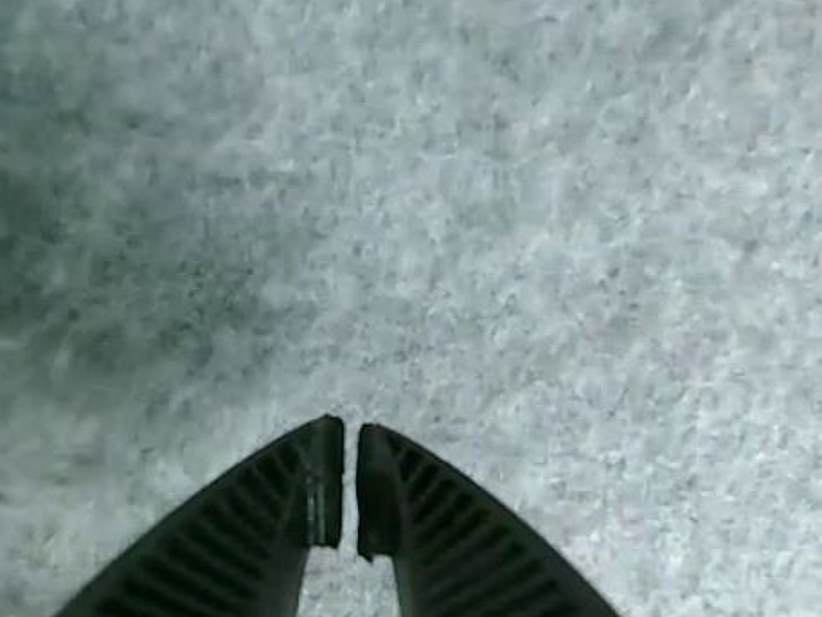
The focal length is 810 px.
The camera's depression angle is 82 deg.
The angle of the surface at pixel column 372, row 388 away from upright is 90 deg.
